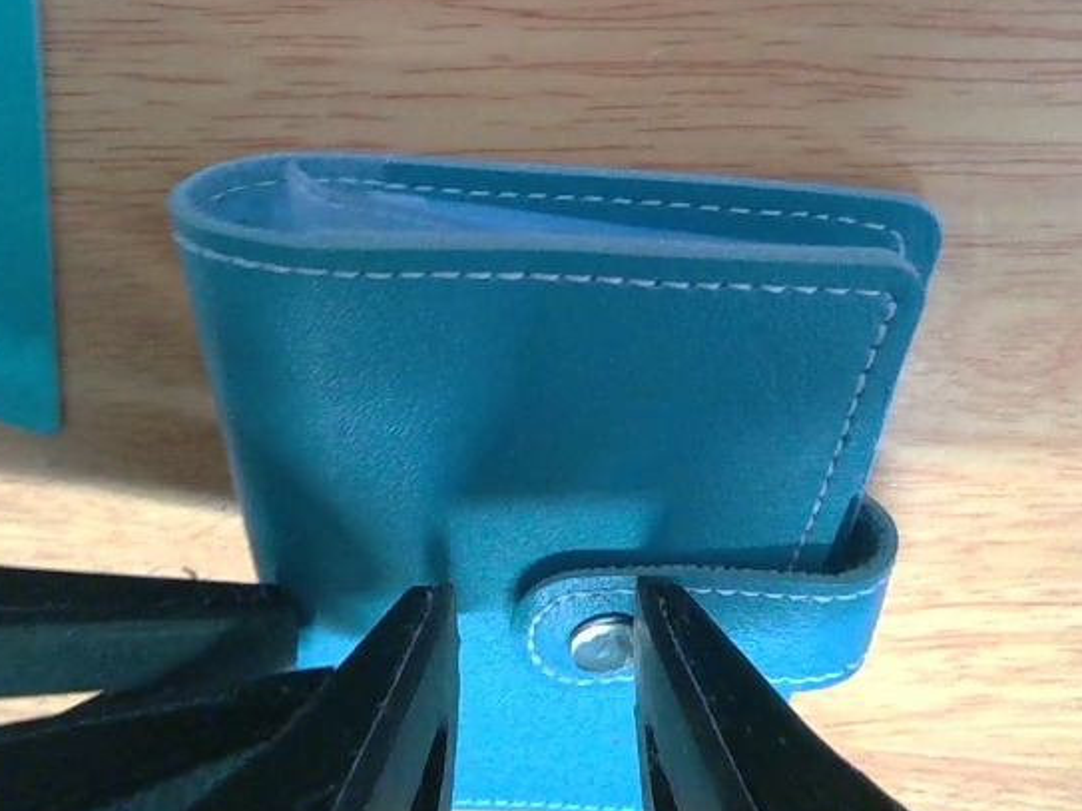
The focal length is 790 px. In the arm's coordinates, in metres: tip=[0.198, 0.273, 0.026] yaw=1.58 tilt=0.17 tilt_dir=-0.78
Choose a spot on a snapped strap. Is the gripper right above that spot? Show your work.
Snapped strap: pixel (726, 598)
Where the gripper would land: (545, 626)
Error right in the image ≈ 0.021 m
Error up in the image ≈ 0.006 m
Image right, in the arm's axes = (cos(yaw), sin(yaw)) = (cos(1.58), sin(1.58)) = (-0.009, 1.000)
Image up, in the arm's axes = (-sin(yaw), cos(yaw)) = (-1.000, -0.009)
Move = error right * image right + error up * image up = 0.021 * (-0.009, 1.000) + 0.006 * (-1.000, -0.009) = (-0.006, 0.021) m
Goal = tip + move = (0.198, 0.273) + (-0.006, 0.021) = (0.192, 0.294) m
Distance to move = sqrt((-0.006)^2 + 0.021^2) = 0.022 m
Lined up (within 0.02 m)? 0.022 >= 0.02, so no
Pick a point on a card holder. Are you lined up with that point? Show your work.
Card holder: pixel (546, 375)
Where the gripper would land: (545, 626)
Error right in the image ≈ -0.001 m
Error up in the image ≈ 0.035 m
Image right, in the arm's axes = (cos(yaw), sin(yaw)) = (cos(1.58), sin(1.58)) = (-0.009, 1.000)
Image up, in the arm's axes = (-sin(yaw), cos(yaw)) = (-1.000, -0.009)
Move = error right * image right + error up * image up = -0.001 * (-0.009, 1.000) + 0.035 * (-1.000, -0.009) = (-0.035, -0.001) m
Goal = tip + move = (0.198, 0.273) + (-0.035, -0.001) = (0.163, 0.272) m
Distance to move = sqrt((-0.035)^2 + (-0.001)^2) = 0.035 m
Lined up (within 0.02 m)? 0.035 >= 0.02, so no
